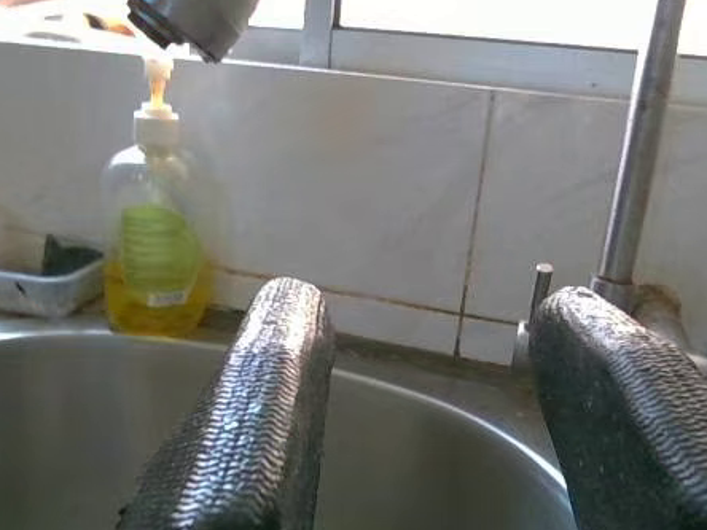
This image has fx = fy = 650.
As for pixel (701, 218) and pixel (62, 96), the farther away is pixel (62, 96).
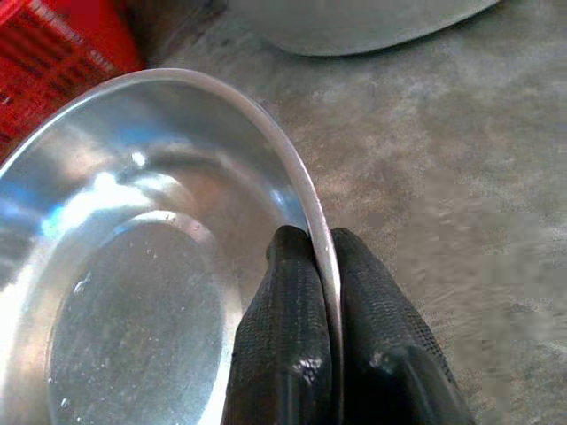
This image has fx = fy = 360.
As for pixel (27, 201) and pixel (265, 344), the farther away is pixel (27, 201).
